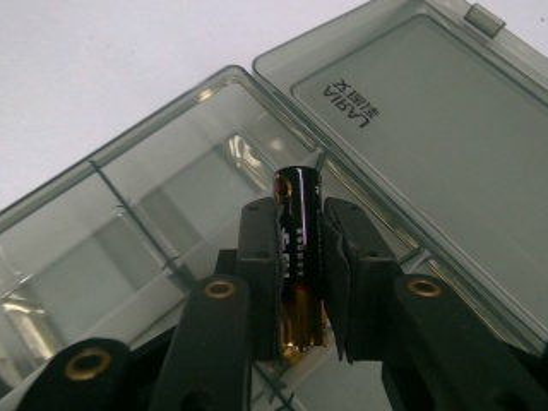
The distance of the spot at (7, 389) from the lid located at (459, 154) is about 20.3 cm.
The scene depth at the spot at (160, 288) is 11.6 cm.
From the viewpoint, the lid located at (459, 154) is farther than the spot at (381, 268) by approximately 10.6 cm.
The z-distance from the camera to the spot at (286, 218) is 9.8 cm.
Relative to the camera, the spot at (307, 262) sits at a depth of 9.4 cm.
When the spot at (7, 389) and the spot at (437, 23) are compared by distance to the camera, the closer is the spot at (7, 389).
The camera's distance to the spot at (393, 127) comes out to 18.4 cm.
